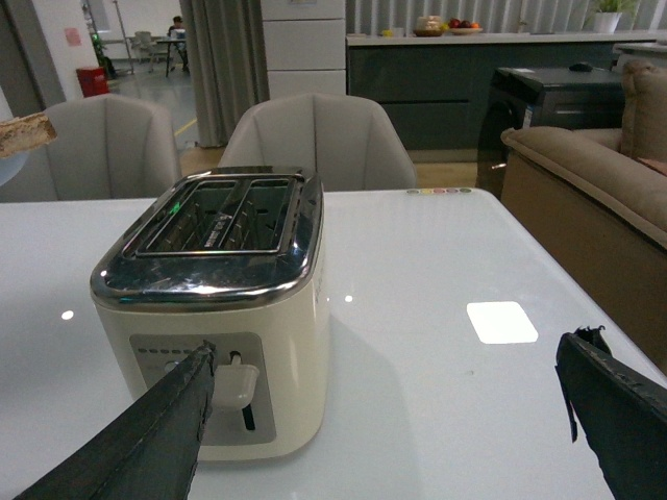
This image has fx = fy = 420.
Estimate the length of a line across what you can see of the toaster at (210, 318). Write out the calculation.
Actual size ≈ 27.0 cm
Edges: (203, 173), (218, 459)
Size in pixels = sqrt((218 - 203)^2 + (459 - 173)^2) = 286 px
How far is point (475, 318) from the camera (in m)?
0.520
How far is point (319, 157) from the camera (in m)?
1.053
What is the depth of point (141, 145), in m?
1.000
